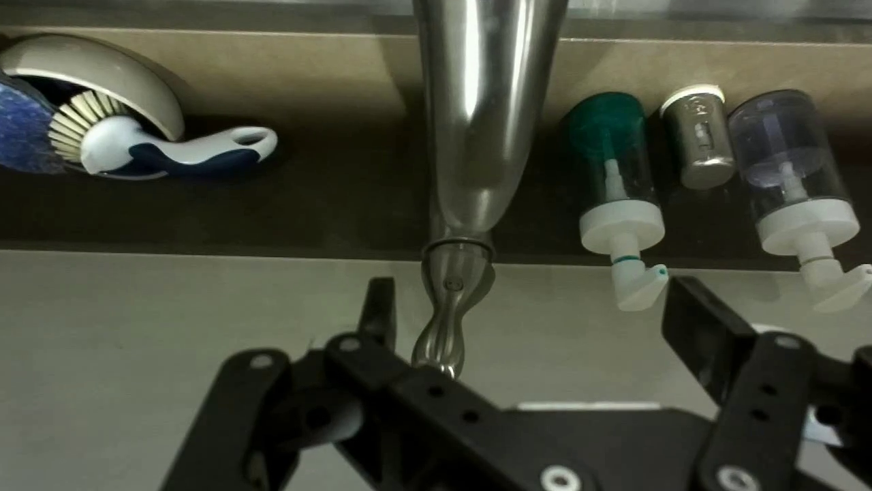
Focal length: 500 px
Sanity check: how long is the small metal canister really in meters? Roughly is fine. -> About 0.08 m.
Could you tell me how far apart the small metal canister at pixel (699,136) and the brush at pixel (176,150) really are in meters? Roughly is fine. -> About 0.40 m.
